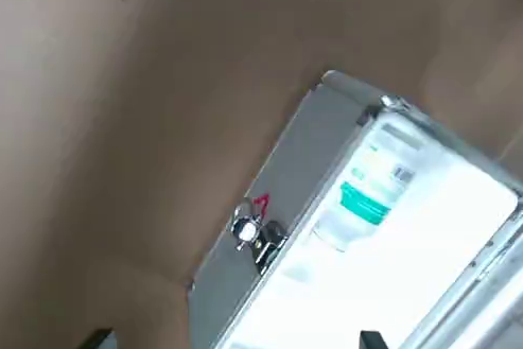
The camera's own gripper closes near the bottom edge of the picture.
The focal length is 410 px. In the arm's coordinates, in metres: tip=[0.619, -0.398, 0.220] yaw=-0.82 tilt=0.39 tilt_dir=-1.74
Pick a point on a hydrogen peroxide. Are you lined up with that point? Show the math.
Hydrogen peroxide: at (370, 192)
Where the gripper would land: (194, 157)
Offset right in the image: about 0.102 m
Offset up in the image: about 0.008 m, after correcting for the viewing angle (in raw pixels, the point is below the landing spot)
Image right, in the arm's axes = (cos(yaw), sin(yaw)) = (cos(-0.82), sin(-0.82)) = (0.682, -0.731)
Image up, in the arm's axes = (-sin(yaw), cos(yaw)) = (0.731, 0.682)
Move = offset right * image right + offset up * image up = 0.102 * (0.682, -0.731) + 0.008 * (0.731, 0.682) = (0.075, -0.069) m
Target = tip + move = (0.619, -0.398) + (0.075, -0.069) = (0.694, -0.467) m
Length of the move = sqrt(0.075^2 + (-0.069)^2) = 0.102 m
Lined up (within 0.02 m)? 0.102 >= 0.02, so no
